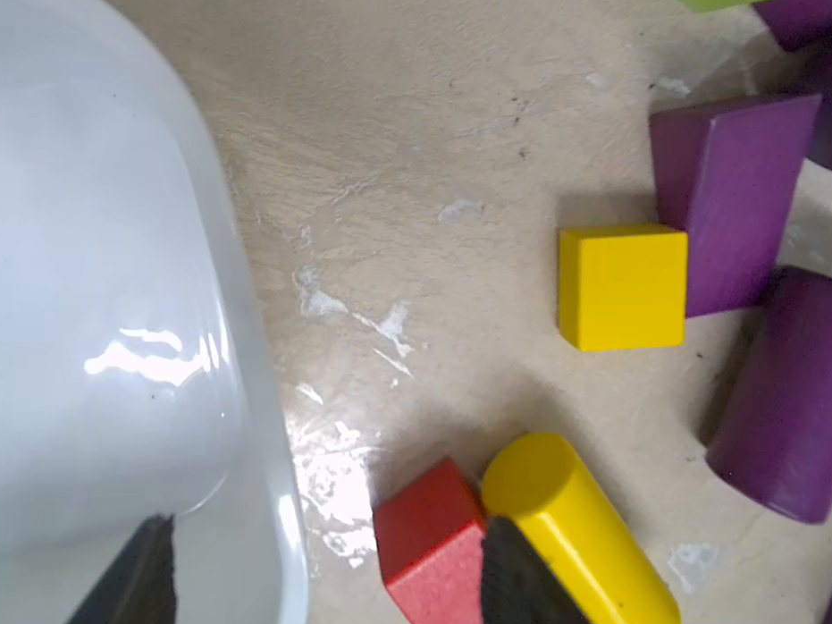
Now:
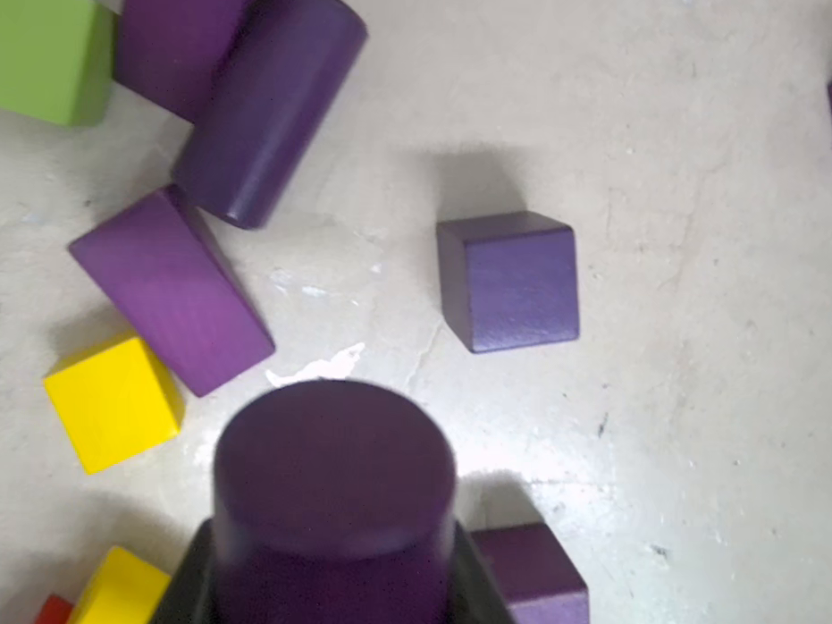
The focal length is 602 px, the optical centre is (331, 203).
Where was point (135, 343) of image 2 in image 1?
[683, 239]
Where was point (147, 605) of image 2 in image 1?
[592, 501]
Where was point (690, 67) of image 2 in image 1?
out of view
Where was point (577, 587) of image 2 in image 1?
out of view
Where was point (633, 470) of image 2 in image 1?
out of view
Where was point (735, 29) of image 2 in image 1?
out of view
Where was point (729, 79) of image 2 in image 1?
out of view
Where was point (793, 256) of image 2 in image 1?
out of view
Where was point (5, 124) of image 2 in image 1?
out of view
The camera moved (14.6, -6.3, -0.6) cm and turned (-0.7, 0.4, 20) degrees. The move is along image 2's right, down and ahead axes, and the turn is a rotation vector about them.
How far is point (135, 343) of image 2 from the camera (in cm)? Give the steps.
Same point in image 1: (683, 239)
Lens distortion: small
Corrected for the turn = (683, 239) rotated by (0.7, -0.4, -20) degrees = (668, 110)
Parallax in x = 668 - 135 = 533 px
Pixels from centre = 668 - 331 = 337 px
Depth = (focal length · move right - pixels from centre · move ahead) / parallax = (602 · 14.6 - 337 · (-0.6)) / 533 = (8789.2 - (-202.2)) / 533 = 8991.4 / 533 = 16.9 cm
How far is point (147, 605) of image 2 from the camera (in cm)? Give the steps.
Same point in image 1: (592, 501)
Lens distortion: small, but non-square pixels can throw off triangulation
Depth by eye ≈ 17.3 cm
